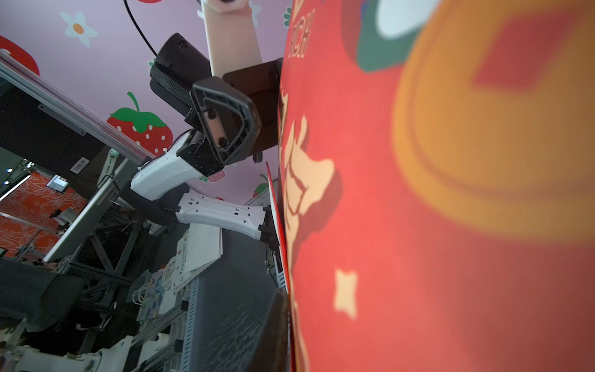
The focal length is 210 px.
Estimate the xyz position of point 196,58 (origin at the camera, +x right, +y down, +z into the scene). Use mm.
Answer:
(-108, -128, 230)

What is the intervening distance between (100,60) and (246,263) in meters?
0.640

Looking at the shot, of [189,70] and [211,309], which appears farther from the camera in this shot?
[211,309]

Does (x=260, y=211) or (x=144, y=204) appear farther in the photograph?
(x=260, y=211)

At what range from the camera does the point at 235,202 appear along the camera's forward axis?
856 mm

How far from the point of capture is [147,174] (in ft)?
1.200

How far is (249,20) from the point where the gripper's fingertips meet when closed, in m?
0.187

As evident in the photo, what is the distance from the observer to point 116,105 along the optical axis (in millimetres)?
575

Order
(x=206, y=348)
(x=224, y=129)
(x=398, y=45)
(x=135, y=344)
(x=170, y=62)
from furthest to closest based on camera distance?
(x=135, y=344) > (x=206, y=348) > (x=170, y=62) > (x=224, y=129) > (x=398, y=45)

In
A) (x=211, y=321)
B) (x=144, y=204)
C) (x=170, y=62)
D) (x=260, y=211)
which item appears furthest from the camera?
(x=211, y=321)

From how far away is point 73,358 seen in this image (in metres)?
0.679

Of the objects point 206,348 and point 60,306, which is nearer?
point 206,348

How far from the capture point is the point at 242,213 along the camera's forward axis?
48.0cm

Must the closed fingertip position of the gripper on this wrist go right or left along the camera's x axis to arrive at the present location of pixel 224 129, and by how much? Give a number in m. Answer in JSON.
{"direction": "left", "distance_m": 0.057}

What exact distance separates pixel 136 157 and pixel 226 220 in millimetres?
408

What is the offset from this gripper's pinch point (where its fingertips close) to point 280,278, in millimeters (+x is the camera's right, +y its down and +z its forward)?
(-38, 193, 471)

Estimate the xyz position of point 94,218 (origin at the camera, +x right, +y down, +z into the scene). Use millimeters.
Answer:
(-689, 117, 718)

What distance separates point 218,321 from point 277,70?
66.9cm

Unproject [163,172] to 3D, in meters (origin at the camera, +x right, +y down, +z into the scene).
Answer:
(-0.222, -0.016, 0.353)

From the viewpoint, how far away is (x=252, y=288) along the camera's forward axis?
1.987ft

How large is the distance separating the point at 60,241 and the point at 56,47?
496 mm

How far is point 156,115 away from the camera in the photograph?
0.611 meters

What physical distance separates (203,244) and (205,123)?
75.3 centimetres

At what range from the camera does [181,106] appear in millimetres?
240

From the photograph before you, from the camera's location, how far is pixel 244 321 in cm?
55.9

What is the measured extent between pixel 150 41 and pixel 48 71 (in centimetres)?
25.2

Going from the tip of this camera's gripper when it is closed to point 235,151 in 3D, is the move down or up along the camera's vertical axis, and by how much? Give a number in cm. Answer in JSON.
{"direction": "up", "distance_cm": 7.5}
